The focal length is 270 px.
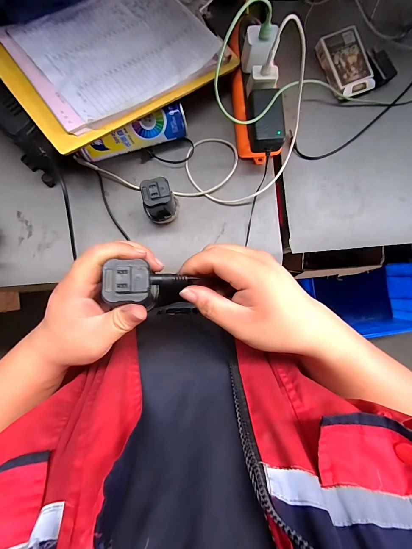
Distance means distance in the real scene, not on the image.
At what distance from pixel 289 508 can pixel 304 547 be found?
0.031 m

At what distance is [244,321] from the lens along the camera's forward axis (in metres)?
0.220

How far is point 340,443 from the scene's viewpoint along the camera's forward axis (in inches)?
7.71

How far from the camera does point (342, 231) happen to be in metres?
0.448

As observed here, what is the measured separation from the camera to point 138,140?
1.334ft

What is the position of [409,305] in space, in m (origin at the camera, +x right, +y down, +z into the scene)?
(0.985, 0.149, 1.316)

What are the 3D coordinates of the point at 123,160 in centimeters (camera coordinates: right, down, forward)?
(-13.2, -18.3, 43.7)

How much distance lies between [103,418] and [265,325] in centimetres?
15.3

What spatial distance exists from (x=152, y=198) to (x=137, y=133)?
4.65 inches

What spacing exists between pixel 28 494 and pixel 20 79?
44.1cm

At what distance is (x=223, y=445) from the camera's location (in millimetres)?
216

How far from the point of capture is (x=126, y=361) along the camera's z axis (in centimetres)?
29.4

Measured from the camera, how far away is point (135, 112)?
362mm

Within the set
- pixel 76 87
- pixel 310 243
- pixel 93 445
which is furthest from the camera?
pixel 310 243

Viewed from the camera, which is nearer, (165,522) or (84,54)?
(165,522)

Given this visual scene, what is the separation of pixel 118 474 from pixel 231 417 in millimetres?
101

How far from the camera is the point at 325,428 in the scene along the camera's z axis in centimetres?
19.2

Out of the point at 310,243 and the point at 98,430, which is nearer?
the point at 98,430

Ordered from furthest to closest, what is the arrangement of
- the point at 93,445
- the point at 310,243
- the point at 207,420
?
the point at 310,243, the point at 207,420, the point at 93,445

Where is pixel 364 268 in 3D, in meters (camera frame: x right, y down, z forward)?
(0.566, -0.020, 0.972)

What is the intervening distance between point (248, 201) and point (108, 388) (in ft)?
1.073

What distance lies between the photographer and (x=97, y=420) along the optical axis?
0.727 feet

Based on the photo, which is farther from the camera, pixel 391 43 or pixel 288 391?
pixel 391 43
